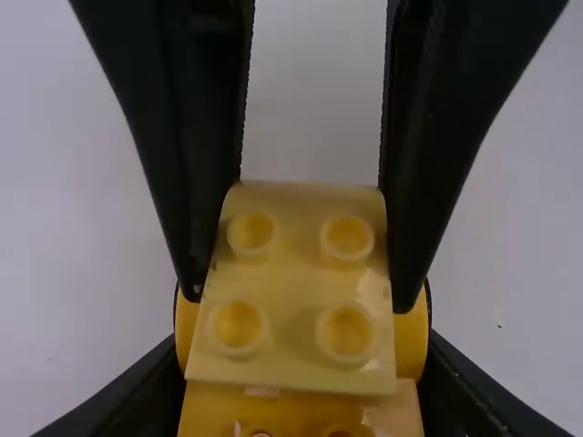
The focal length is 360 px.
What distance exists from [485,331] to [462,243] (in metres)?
0.03

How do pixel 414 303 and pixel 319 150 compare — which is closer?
pixel 414 303

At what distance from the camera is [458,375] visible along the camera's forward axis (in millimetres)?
68

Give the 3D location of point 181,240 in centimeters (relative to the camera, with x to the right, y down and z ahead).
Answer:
(-2.1, 0.3, 6.3)

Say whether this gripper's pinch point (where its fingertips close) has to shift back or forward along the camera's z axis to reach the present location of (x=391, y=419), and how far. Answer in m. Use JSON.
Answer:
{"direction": "back", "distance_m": 0.032}

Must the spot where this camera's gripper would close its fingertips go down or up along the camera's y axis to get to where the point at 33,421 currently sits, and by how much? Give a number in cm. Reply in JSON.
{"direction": "down", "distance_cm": 1.8}

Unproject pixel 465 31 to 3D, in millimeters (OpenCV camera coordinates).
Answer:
(21, -24, 44)

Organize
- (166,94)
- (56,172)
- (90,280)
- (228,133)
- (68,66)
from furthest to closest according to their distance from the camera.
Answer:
(68,66)
(56,172)
(90,280)
(228,133)
(166,94)

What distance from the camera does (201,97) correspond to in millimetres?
58

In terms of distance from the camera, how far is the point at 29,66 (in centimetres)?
17.7

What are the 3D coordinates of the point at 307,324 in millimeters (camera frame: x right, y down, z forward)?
(1, 18, 61)

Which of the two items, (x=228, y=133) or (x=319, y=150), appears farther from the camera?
(x=319, y=150)

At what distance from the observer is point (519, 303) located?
0.11m

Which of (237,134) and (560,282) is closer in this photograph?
(237,134)

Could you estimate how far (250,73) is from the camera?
6.80 inches

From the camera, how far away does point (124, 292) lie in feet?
0.37

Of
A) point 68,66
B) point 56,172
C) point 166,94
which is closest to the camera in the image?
point 166,94

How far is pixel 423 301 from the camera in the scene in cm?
7.2

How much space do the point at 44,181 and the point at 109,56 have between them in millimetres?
116

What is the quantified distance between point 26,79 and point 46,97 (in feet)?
0.07

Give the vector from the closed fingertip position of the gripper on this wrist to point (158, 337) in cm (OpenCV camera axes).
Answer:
(-4.2, 0.0, 0.9)

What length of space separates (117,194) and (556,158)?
0.570ft

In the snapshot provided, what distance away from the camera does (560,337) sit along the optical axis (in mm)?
105

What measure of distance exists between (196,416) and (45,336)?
0.07 m

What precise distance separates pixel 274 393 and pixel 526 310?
0.290ft

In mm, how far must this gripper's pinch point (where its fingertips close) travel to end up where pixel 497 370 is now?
56

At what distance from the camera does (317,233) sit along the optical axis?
68mm
